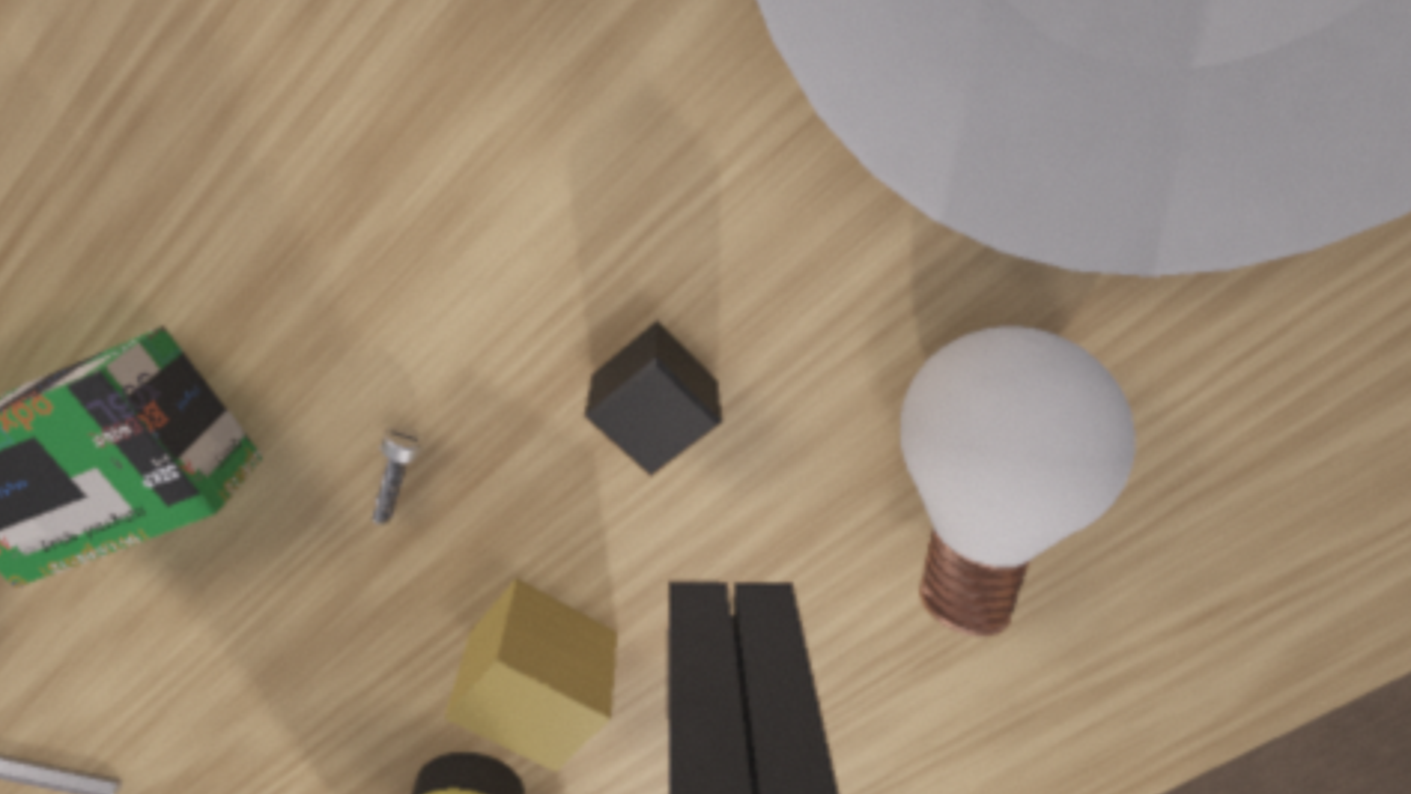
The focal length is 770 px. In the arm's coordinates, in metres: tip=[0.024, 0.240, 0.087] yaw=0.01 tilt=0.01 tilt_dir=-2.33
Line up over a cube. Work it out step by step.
Cube: at (654, 398)
Going straight down, the gripper lands at: (696, 287)
Gap right in the image ≈ -0.010 m
Gap up in the image ≈ -0.020 m
Image right, in the arm's axes = (cos(yaw), sin(yaw)) = (cos(0.01), sin(0.01)) = (1.000, 0.010)
Image up, in the arm's axes = (-sin(yaw), cos(yaw)) = (-0.010, 1.000)
Move = gap right × image right + gap up × image up = -0.010 × (1.000, 0.010) + (-0.020) × (-0.010, 1.000) = (-0.010, -0.020) m
Target = tip + move = (0.024, 0.240) + (-0.010, -0.020) = (0.014, 0.220) m
Length of the move = √((-0.010)² + (-0.020)²) = 0.022 m
Lined up to begin with (within 0.02 m)? 0.022 ≥ 0.02, so no
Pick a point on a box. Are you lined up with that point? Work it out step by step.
Box: at (85, 461)
Going straight down, the gripper lands at: (696, 287)
Gap right in the image ≈ -0.159 m
Gap up in the image ≈ -0.039 m
Image right, in the arm's axes = (cos(yaw), sin(yaw)) = (cos(0.01), sin(0.01)) = (1.000, 0.010)
Image up, in the arm's axes = (-sin(yaw), cos(yaw)) = (-0.010, 1.000)
Move = gap right × image right + gap up × image up = -0.159 × (1.000, 0.010) + (-0.039) × (-0.010, 1.000) = (-0.159, -0.041) m
Target = tip + move = (0.024, 0.240) + (-0.159, -0.041) = (-0.135, 0.199) m
Length of the move = √((-0.159)² + (-0.041)²) = 0.164 m
Lined up (within 0.02 m)? 0.164 ≥ 0.02, so no
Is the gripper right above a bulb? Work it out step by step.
Bulb: at (1009, 464)
Going straight down, the gripper lands at: (696, 287)
Gap right in the image ≈ 0.070 m
Gap up in the image ≈ -0.022 m
Image right, in the arm's axes = (cos(yaw), sin(yaw)) = (cos(0.01), sin(0.01)) = (1.000, 0.010)
Image up, in the arm's axes = (-sin(yaw), cos(yaw)) = (-0.010, 1.000)
Move = gap right × image right + gap up × image up = 0.070 × (1.000, 0.010) + (-0.022) × (-0.010, 1.000) = (0.070, -0.021) m
Target = tip + move = (0.024, 0.240) + (0.070, -0.021) = (0.094, 0.219) m
Length of the move = √(0.070² + (-0.021)²) = 0.073 m
Lined up (within 0.02 m)? 0.073 ≥ 0.02, so no
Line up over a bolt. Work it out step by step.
Bolt: at (392, 479)
Going straight down, the gripper lands at: (696, 287)
Gap right in the image ≈ -0.088 m
Gap up in the image ≈ -0.058 m
Image right, in the arm's axes = (cos(yaw), sin(yaw)) = (cos(0.01), sin(0.01)) = (1.000, 0.010)
Image up, in the arm's axes = (-sin(yaw), cos(yaw)) = (-0.010, 1.000)
Move = gap right × image right + gap up × image up = -0.088 × (1.000, 0.010) + (-0.058) × (-0.010, 1.000) = (-0.087, -0.059) m
Target = tip + move = (0.024, 0.240) + (-0.087, -0.059) = (-0.063, 0.181) m
Length of the move = √((-0.087)² + (-0.059)²) = 0.105 m
Lined up to begin with (within 0.02 m)? 0.105 ≥ 0.02, so no
